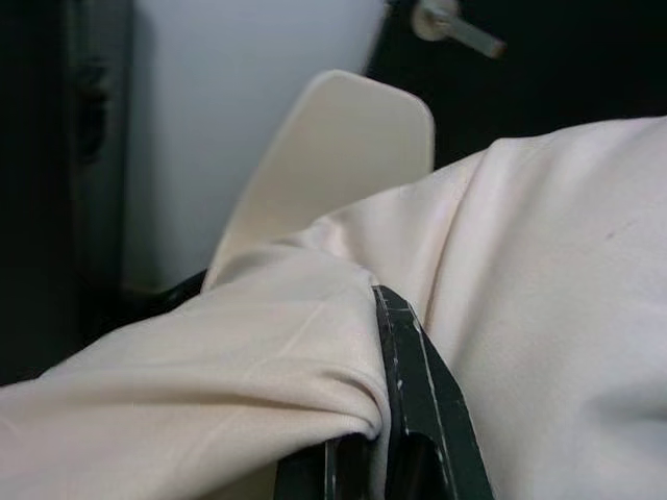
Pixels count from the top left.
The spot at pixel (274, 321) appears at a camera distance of 3.3 inches.
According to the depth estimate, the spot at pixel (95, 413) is 2.9 inches from the camera.
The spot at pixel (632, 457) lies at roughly 2.7 inches from the camera.
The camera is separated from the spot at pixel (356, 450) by 2.5 inches.
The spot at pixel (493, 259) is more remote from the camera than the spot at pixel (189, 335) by 0.9 inches.
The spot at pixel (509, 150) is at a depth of 5.5 inches.
